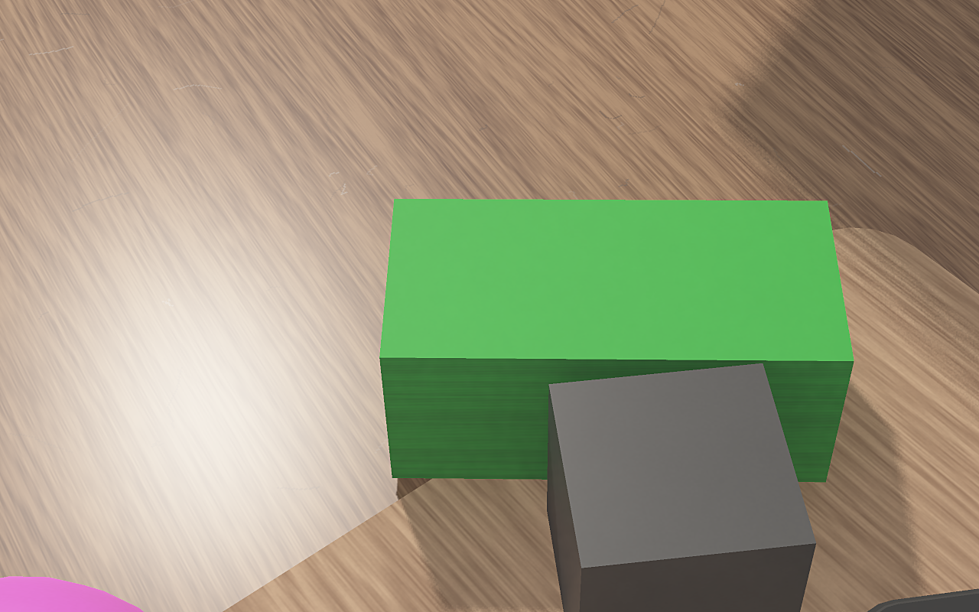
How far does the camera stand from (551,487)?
12.25 inches

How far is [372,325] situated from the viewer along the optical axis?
36.5 centimetres

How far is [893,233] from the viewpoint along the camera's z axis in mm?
382

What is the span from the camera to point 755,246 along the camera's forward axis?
1.058ft

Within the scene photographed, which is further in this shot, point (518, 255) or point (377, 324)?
point (377, 324)

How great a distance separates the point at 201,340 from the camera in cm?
36.3

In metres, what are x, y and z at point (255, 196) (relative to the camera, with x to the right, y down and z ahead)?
(-0.058, -0.027, 0.395)

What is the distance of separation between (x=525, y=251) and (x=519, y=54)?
0.121 meters

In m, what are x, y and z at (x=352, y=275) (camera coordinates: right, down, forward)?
(-0.032, -0.007, 0.376)

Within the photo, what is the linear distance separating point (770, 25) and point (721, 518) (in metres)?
0.198

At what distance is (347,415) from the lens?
34.8 centimetres

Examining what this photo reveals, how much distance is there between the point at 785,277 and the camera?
1.039 feet

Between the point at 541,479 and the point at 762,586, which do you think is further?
the point at 541,479

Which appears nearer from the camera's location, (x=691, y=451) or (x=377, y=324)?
(x=691, y=451)

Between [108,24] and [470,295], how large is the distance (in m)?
0.178

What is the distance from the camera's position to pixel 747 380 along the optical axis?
297 millimetres

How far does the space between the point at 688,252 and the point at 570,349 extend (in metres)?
0.035

